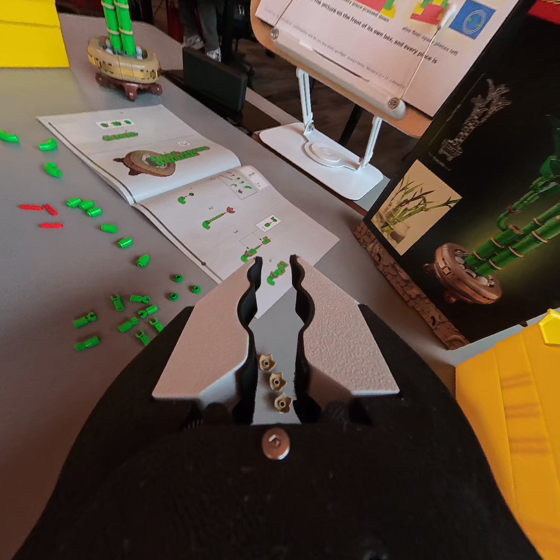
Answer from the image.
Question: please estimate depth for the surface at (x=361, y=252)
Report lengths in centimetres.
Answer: approx. 32.6cm

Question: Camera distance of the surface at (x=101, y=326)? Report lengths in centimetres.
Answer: approx. 18.6cm

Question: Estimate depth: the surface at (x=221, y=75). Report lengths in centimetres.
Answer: approx. 43.4cm

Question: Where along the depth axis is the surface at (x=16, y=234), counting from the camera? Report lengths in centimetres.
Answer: approx. 20.9cm

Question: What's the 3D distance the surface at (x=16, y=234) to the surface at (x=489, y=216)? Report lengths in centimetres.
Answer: approx. 42.1cm

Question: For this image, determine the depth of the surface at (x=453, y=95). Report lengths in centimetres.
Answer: approx. 21.2cm

